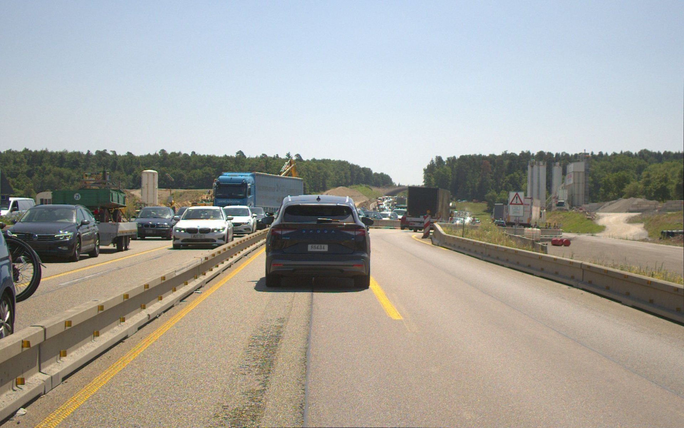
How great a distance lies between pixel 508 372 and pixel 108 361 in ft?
12.3

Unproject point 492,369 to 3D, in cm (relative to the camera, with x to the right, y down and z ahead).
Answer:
(141, 146, 1126)

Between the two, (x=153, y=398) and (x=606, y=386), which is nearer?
(x=153, y=398)

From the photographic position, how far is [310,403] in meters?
8.87

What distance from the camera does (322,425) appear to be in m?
8.27

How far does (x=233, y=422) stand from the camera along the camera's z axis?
27.5ft

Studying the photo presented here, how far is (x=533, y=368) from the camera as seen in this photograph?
11416mm

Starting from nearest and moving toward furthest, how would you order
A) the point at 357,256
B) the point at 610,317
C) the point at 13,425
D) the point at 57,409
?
1. the point at 13,425
2. the point at 57,409
3. the point at 610,317
4. the point at 357,256

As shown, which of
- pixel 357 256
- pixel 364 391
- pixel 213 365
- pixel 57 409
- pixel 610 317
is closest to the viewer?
pixel 57 409

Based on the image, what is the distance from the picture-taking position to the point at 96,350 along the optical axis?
11345mm

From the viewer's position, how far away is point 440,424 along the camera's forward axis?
8.45m

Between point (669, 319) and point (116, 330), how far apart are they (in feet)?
28.2

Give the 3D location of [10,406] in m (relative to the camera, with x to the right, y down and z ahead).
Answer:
(-2.23, 1.32, 8.24)

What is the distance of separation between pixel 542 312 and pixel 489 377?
273 inches

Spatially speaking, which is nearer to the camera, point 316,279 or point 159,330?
point 159,330

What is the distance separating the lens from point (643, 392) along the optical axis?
10.1 meters

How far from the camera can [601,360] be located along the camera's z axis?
39.7ft

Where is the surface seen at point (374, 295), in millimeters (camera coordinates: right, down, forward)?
(558, 1372, 19745)

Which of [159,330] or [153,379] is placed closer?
[153,379]

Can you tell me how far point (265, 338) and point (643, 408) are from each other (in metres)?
5.15

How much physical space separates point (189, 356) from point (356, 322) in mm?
3732

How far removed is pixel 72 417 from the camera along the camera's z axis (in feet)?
28.0

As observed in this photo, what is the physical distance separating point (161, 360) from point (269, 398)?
2477 mm
